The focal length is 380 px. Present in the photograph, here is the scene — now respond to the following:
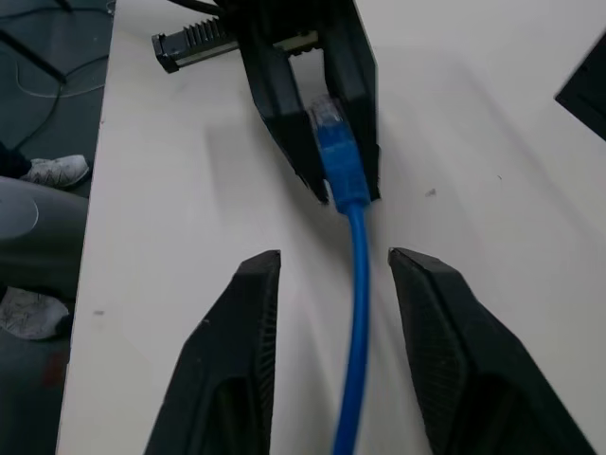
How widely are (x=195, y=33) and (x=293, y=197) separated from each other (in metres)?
0.081

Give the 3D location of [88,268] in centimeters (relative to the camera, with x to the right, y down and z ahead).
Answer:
(-9.4, 1.8, 16.6)

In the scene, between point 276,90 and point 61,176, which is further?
point 61,176

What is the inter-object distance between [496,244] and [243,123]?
0.141 metres

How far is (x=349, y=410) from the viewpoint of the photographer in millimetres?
77

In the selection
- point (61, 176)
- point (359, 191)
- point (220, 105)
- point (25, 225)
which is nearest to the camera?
point (359, 191)

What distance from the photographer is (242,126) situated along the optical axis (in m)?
0.204

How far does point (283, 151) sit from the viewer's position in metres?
0.127

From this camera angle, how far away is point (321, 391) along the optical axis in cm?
13.9

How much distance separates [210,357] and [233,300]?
0.043 feet

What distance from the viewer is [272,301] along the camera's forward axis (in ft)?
0.257

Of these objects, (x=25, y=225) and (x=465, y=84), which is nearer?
(x=465, y=84)

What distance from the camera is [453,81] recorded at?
0.223 m

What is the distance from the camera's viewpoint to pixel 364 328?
85mm

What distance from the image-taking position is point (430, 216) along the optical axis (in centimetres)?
17.6

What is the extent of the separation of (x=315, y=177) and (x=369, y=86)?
0.034 meters

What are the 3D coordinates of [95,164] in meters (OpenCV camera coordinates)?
(-0.105, -0.033, 0.193)

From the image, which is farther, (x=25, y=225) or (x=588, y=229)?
(x=25, y=225)

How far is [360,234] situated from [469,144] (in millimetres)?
124

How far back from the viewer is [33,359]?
833mm

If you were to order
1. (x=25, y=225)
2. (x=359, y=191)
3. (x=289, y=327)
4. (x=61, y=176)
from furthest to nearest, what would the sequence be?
(x=61, y=176), (x=25, y=225), (x=289, y=327), (x=359, y=191)

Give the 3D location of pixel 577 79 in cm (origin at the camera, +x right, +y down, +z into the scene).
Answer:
(14.9, -8.0, 19.7)

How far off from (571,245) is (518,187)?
0.036 metres
